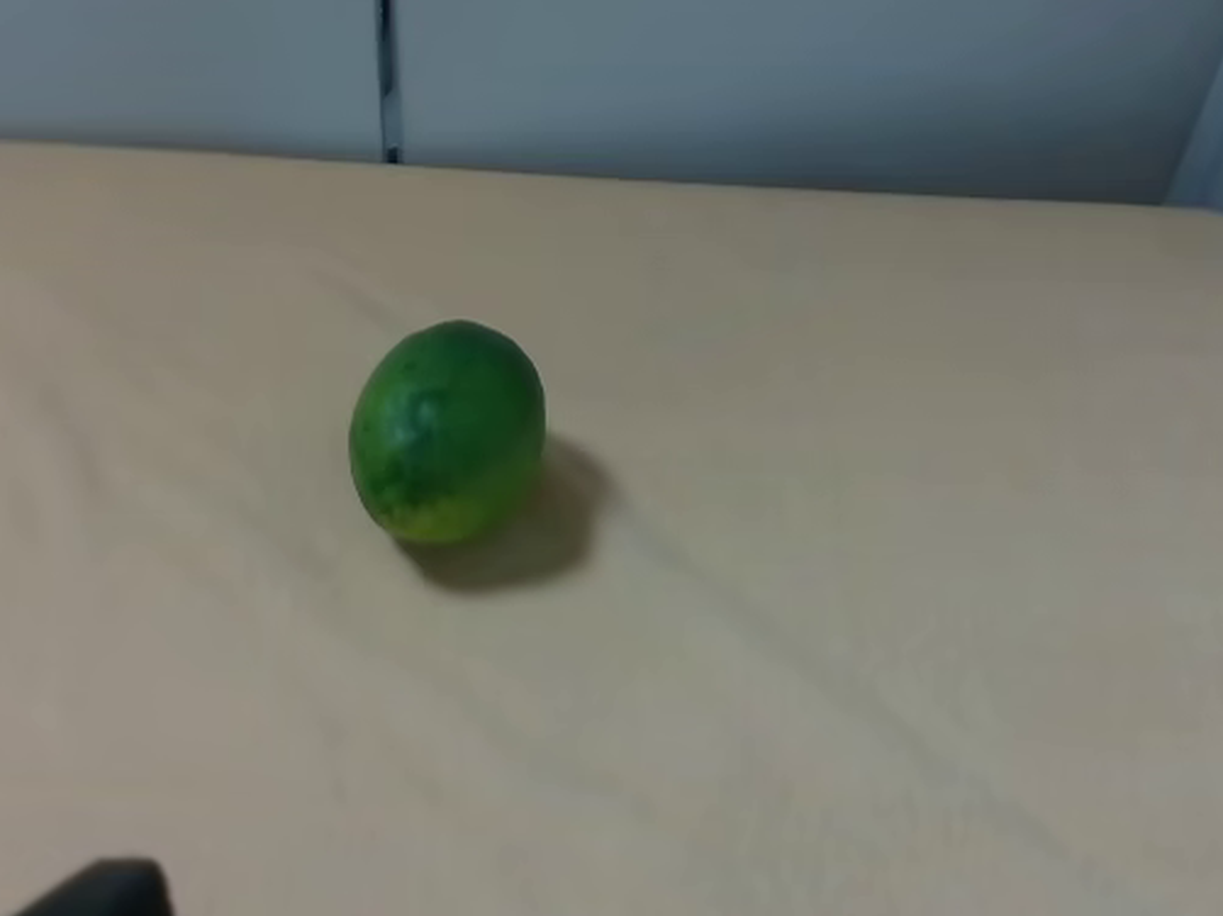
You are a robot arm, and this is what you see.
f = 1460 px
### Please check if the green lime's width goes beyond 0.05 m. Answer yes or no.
Yes.

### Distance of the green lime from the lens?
0.452 m.

